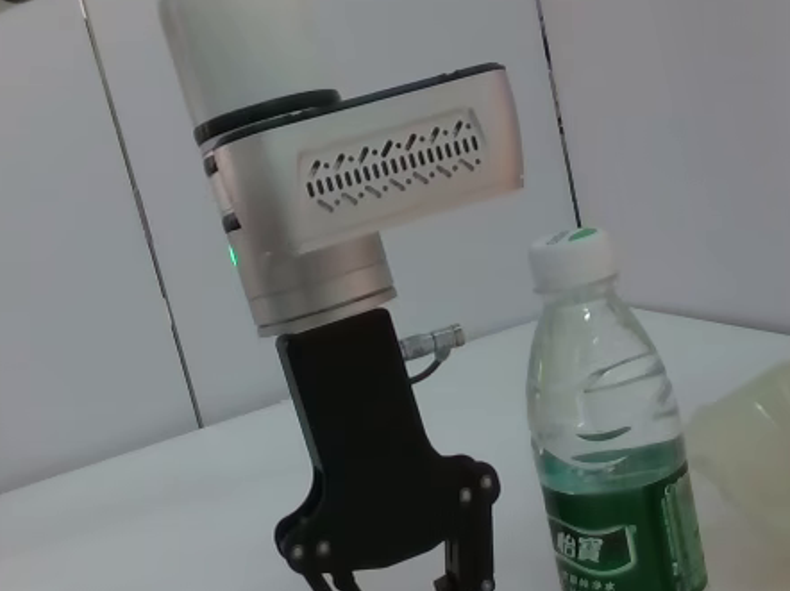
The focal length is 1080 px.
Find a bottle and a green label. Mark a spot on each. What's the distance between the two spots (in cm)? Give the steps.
Bottle: pixel (606, 427), depth ≈ 41.6 cm
Green label: pixel (630, 549), depth ≈ 41.8 cm
Gap across the image ≈ 4.8 cm
Depth gap = 41.8 - 41.6 = 0.2 cm
Distance = √(gap across the image² + depth gap²) = √(4.8² + 0.2²) = 4.8 cm
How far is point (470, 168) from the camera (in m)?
0.372
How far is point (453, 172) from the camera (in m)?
0.370
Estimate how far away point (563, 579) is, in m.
0.447
